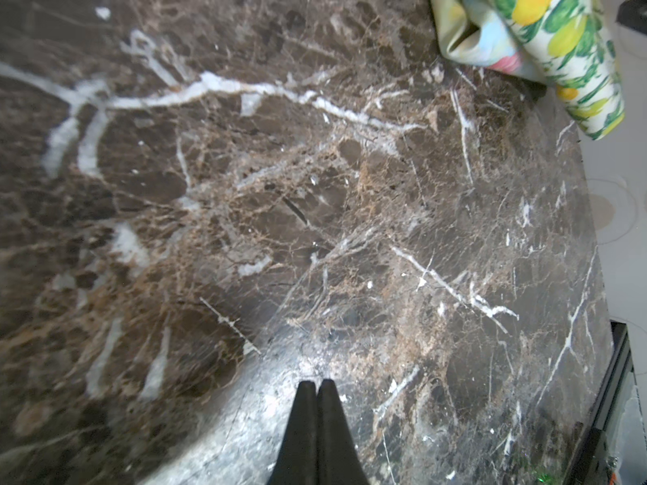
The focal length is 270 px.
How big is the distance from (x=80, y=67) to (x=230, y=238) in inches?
2.87

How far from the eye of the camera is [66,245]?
8.5 cm

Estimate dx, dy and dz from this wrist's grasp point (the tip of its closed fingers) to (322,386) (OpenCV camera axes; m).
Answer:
(0.003, -0.007, -0.005)

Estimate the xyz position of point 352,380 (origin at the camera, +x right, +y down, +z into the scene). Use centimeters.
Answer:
(1.5, 6.8, 14.5)

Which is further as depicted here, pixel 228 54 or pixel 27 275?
pixel 228 54

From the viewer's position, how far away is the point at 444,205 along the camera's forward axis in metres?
0.20

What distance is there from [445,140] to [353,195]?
0.10 meters

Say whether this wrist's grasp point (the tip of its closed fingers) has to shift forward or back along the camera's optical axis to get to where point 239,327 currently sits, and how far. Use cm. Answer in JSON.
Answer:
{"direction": "forward", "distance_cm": 2.0}

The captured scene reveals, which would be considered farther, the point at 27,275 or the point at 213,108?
the point at 213,108

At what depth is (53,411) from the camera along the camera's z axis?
8.1 cm

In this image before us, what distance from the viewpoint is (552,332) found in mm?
294

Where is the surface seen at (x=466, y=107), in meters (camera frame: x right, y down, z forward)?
(0.115, -0.102, 0.224)

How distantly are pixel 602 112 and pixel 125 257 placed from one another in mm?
361

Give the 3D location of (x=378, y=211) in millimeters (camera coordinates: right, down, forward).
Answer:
(32, -17, 163)

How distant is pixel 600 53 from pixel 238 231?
28.6cm

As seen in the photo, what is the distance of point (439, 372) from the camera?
18.6 cm

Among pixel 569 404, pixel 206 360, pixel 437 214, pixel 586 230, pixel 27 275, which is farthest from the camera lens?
pixel 586 230

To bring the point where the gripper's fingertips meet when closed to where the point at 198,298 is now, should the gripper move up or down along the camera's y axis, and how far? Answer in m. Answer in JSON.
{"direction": "up", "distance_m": 0.030}

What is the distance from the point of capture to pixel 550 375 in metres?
0.29

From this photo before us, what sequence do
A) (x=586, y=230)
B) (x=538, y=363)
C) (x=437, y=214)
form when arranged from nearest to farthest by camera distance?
(x=437, y=214)
(x=538, y=363)
(x=586, y=230)

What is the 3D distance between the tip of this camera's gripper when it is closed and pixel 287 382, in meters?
0.03

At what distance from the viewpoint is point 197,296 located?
0.10 metres

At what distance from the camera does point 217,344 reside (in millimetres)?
108

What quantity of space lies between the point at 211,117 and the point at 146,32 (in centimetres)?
3.4

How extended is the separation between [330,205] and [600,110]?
269 mm

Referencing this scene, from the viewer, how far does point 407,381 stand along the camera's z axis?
0.17 meters
